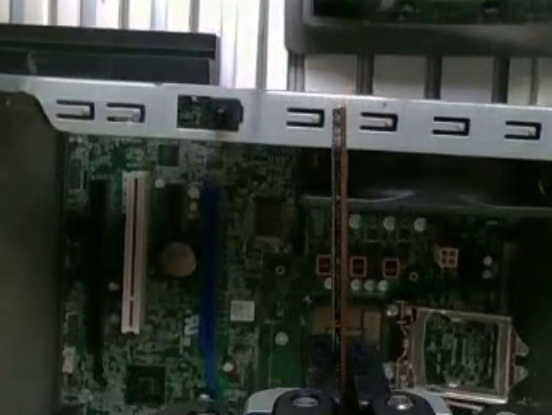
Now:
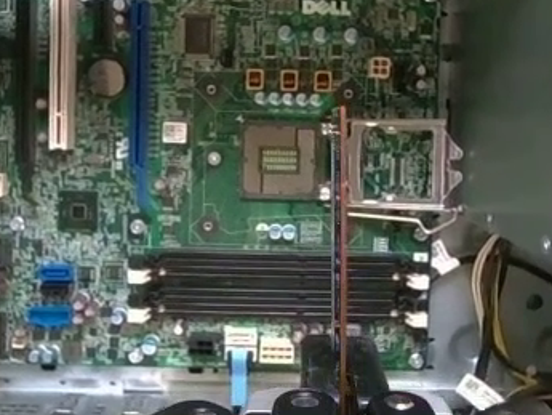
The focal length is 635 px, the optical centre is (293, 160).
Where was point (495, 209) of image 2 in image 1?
out of view
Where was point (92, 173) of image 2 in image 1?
[160, 349]
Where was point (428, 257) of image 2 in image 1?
out of view
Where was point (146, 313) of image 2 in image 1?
out of view
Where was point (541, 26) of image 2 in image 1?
out of view
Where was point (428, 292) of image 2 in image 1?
out of view
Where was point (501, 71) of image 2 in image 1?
out of view
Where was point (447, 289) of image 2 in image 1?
out of view
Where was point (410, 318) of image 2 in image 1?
out of view
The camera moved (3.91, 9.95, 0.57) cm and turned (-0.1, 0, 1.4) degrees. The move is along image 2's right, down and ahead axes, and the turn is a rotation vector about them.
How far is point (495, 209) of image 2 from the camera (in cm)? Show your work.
In image 1: out of view, so can't triangulate
Depth ≈ 27.7 cm
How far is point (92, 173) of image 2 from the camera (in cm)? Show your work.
In image 1: (160, 349)
Lens distortion: small
Corrected for the turn = (160, 349) rotated by (0.1, 0, -1.4) degrees = (165, 351)
Shift in y = 351 - 173 = 178 px
Pixels from centre = 351 - 160 = 191 px
Depth = (focal length × move down - pixels from centre × move ahead) / shift = (635 × 9.95 - 191 × 0.57) / 178 = (6318.25 - 108.87) / 178 = 6209.38 / 178 = 34.9 cm
